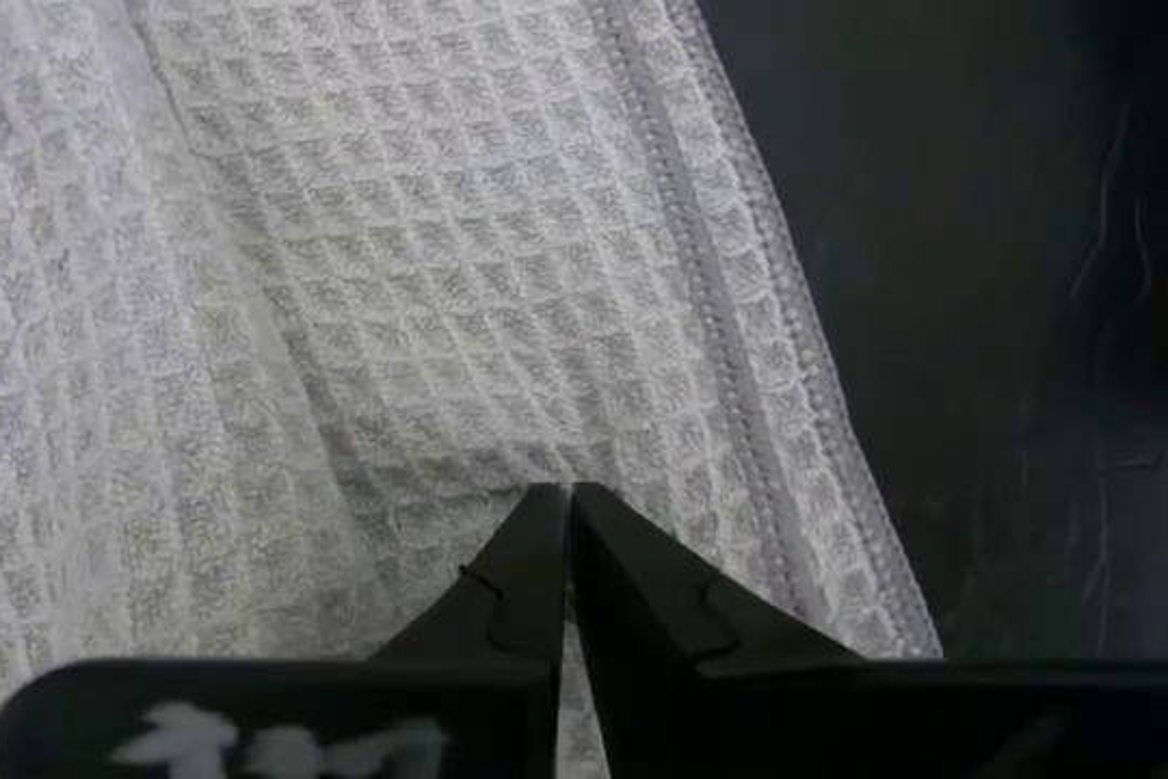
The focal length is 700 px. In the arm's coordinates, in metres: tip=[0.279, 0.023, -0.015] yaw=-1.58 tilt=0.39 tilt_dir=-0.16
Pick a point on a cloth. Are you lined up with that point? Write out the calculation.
Cloth: at (342, 282)
Going straight down, the gripper lands at: (564, 514)
Gap right in the picture ≈ -0.034 m
Gap up in the picture ≈ 0.035 m
Picture right, in the arm's axes = (cos(yaw), sin(yaw)) = (cos(-1.58), sin(-1.58)) = (-0.009, -1.000)
Picture up, in the arm's axes = (-sin(yaw), cos(yaw)) = (1.000, -0.009)
Move = gap right × picture right + gap up × picture up = -0.034 × (-0.009, -1.000) + 0.035 × (1.000, -0.009) = (0.035, 0.034) m
Target = tip + move = (0.279, 0.023) + (0.035, 0.034) = (0.314, 0.057) m
Distance to move = √(0.035² + 0.034²) = 0.049 m
Lined up (within 0.02 m)? 0.049 ≥ 0.02, so no
